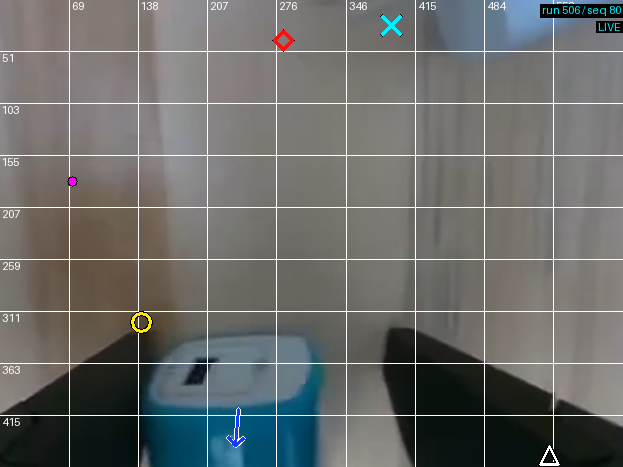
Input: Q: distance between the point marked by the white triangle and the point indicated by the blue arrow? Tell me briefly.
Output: roughly 39 mm
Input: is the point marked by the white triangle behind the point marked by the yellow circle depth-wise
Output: no
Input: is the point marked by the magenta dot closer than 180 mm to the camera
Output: yes
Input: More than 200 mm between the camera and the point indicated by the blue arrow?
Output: no
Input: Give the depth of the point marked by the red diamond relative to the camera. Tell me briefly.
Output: The camera is 96 mm from the point marked by the red diamond.
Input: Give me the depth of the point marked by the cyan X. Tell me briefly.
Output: Somewhere near 97 mm.
